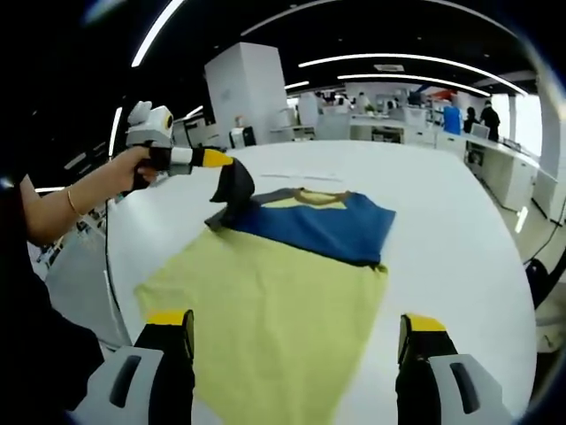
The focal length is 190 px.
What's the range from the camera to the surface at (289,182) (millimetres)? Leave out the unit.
526
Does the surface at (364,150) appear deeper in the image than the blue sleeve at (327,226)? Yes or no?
Yes
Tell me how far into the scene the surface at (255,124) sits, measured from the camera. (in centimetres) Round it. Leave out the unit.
257
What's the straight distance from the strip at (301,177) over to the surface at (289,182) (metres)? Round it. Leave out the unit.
0.05
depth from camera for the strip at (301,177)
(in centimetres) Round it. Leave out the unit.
55
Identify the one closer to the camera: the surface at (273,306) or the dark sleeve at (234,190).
surface at (273,306)
